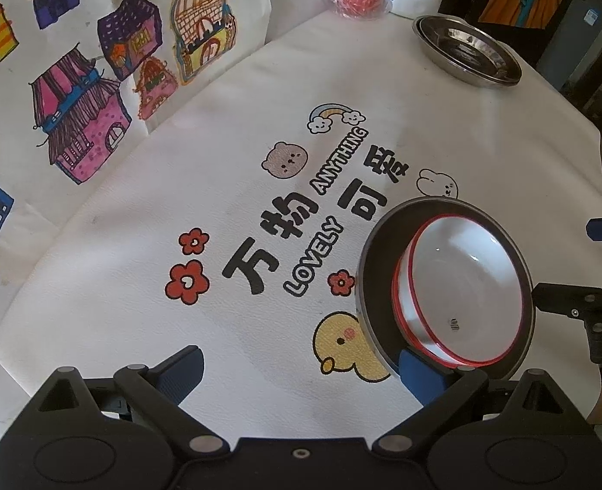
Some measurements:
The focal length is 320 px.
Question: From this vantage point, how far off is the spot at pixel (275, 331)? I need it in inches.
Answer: 7.7

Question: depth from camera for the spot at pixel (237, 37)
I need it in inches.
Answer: 11.0

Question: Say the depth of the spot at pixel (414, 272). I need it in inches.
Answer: 6.3

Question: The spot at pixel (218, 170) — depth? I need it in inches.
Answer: 9.6

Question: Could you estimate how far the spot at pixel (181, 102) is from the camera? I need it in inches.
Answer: 10.9

